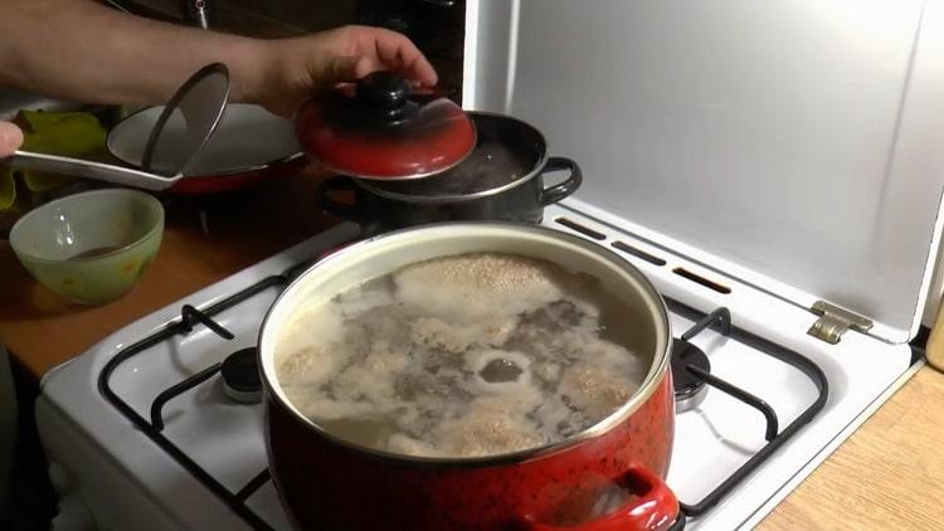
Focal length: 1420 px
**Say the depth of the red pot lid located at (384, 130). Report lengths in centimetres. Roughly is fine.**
121 centimetres

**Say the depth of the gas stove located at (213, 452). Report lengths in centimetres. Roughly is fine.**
112 centimetres

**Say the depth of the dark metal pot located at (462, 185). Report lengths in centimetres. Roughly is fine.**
127 centimetres

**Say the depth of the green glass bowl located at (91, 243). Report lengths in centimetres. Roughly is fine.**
139 centimetres

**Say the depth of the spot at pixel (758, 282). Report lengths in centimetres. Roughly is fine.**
128 centimetres

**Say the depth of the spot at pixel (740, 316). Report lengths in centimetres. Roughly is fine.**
124 centimetres

